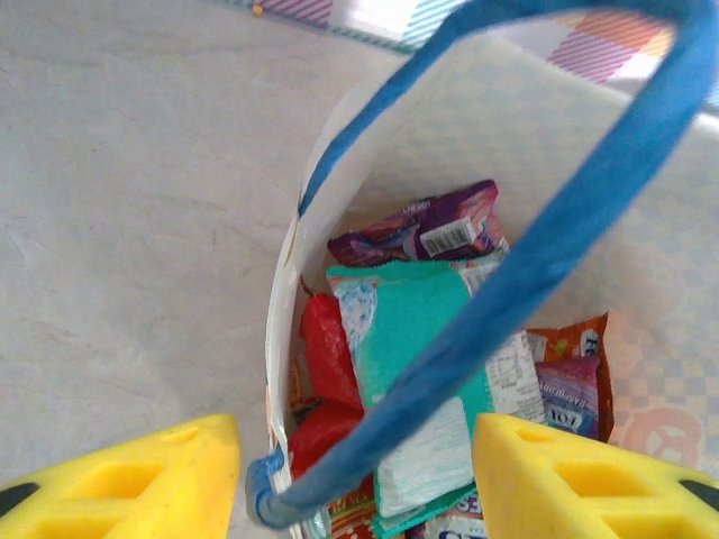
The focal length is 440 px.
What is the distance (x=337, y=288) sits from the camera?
24.3 cm

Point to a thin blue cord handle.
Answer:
(539,258)

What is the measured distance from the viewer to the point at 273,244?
40.5cm

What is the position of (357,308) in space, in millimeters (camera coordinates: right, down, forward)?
(3, 20, 240)

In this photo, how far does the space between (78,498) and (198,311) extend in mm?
321

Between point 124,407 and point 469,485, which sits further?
point 124,407

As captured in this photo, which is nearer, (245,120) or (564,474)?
(564,474)

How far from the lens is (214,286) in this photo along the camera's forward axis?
14.91 inches

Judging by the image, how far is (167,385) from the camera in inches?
13.68

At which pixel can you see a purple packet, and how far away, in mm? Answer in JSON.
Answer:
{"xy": [421, 226], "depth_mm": 310}

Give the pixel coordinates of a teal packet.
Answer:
(416,348)

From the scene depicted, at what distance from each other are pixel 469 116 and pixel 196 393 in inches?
11.27

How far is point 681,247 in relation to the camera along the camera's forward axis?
0.855ft

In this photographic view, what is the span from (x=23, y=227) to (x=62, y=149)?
7.6cm

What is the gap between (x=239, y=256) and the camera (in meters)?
0.392

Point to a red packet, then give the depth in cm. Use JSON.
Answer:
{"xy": [319, 348], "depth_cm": 25.3}

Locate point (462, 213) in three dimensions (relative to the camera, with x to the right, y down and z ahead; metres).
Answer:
(0.072, -0.038, 0.292)

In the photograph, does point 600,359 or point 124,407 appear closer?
point 600,359

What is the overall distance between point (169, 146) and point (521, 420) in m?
0.404

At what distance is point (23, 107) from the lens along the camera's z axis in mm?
379

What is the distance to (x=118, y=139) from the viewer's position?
15.49 inches
